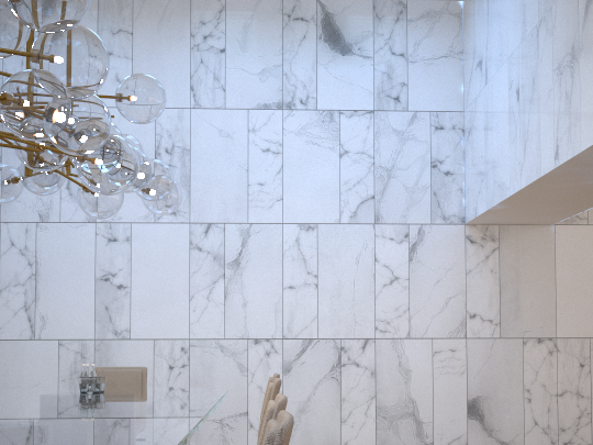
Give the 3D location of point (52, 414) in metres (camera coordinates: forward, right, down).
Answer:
(4.96, -1.25, 0.98)

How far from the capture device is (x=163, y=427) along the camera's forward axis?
4.12 m

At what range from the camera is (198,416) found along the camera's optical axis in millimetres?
4744

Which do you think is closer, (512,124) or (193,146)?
(512,124)

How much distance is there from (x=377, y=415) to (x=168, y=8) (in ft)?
16.3

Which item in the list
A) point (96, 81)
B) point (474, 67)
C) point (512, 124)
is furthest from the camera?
point (474, 67)

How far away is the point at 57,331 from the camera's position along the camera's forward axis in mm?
10391

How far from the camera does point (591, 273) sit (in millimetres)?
10623

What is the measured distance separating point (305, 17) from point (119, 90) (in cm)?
567

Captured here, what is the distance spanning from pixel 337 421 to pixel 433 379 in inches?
44.5

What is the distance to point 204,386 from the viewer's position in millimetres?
10355

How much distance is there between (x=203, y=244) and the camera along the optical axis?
34.6ft

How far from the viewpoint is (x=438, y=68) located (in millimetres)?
10858

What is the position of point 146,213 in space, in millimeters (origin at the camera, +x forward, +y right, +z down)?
(10573, -1608, -89)

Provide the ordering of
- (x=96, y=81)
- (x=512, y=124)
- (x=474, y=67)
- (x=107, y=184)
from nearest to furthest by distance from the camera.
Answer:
1. (x=96, y=81)
2. (x=107, y=184)
3. (x=512, y=124)
4. (x=474, y=67)

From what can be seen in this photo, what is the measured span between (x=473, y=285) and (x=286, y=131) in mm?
2651

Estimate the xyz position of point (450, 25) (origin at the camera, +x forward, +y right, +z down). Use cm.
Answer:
(1093, 172, -217)

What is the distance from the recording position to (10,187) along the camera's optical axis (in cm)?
691

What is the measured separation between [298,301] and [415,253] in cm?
139

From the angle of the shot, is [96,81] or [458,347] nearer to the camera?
[96,81]

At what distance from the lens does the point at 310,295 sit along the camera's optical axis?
414 inches

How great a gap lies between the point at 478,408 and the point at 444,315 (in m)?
1.07

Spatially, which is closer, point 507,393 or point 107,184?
point 107,184
